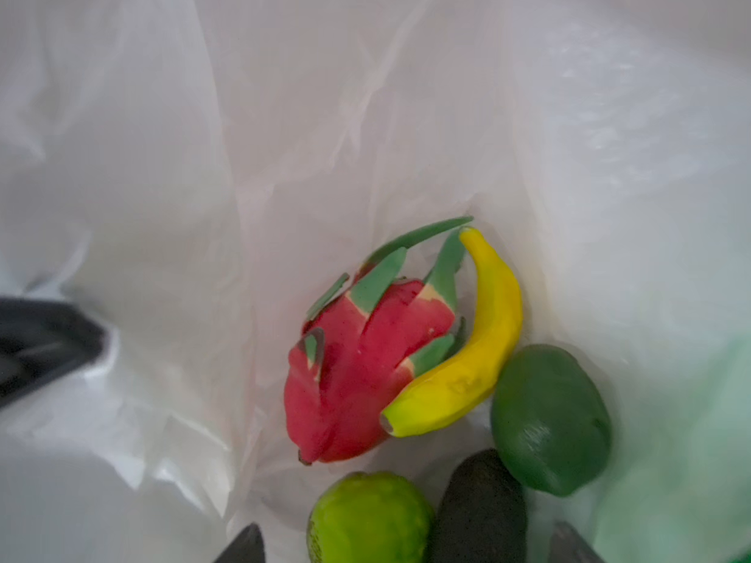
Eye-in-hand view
Prompt: To approach the green avocado, should a gripper at the image's centre head left or right in the picture?
Response: right

Prompt: A lid slides in horizontally and hides the green avocado only after hiding the dragon fruit at (356, 380). From which side of the image does it enter: left or right?
Response: left

